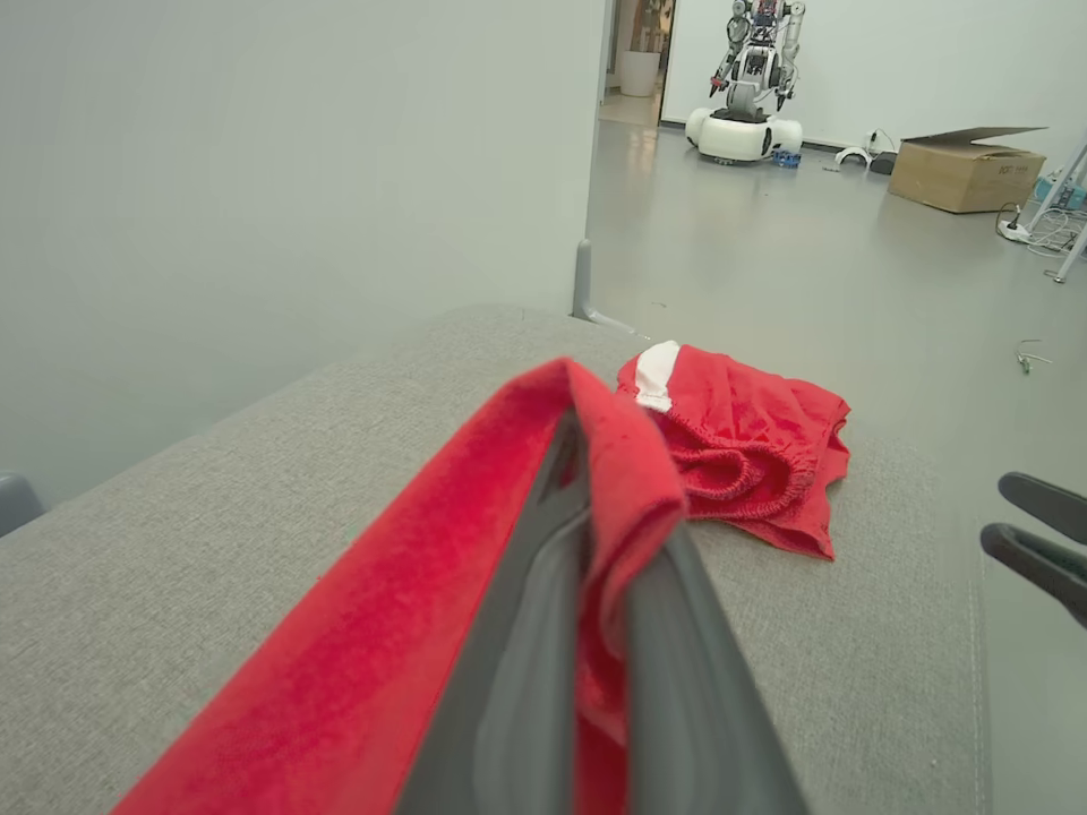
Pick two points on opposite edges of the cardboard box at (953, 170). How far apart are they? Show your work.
Physical size ≈ 113.8 cm
Edges: (891, 170), (1041, 170)
Size in the image = 1041 − 891 = 150 px
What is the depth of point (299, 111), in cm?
61.0
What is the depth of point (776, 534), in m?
0.324
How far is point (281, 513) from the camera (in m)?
0.308
